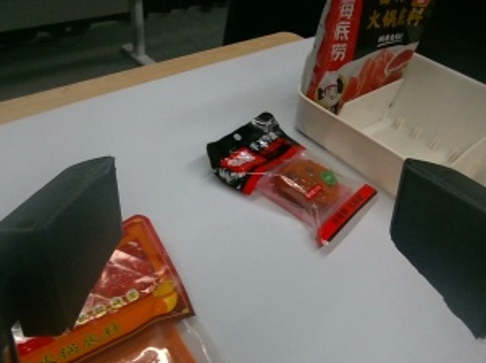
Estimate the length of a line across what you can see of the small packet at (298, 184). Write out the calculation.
True span: about 15.1 cm
Edges: (230, 136), (348, 220)
Span in the image = sqrt((348 - 230)^2 + (220 - 136)^2) = 145 px
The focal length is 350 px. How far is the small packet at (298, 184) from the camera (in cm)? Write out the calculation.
Distance from the camera = focal length * true span / span in the image = 350 * 15.1 / 145 = 36.4 cm
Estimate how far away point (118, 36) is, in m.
2.116
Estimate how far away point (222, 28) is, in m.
2.385
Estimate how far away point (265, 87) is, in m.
0.502
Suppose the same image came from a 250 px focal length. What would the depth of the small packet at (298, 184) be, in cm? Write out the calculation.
Distance from the camera = focal length * true span / span in the image = 250 * 15.1 / 145 = 26.0 cm
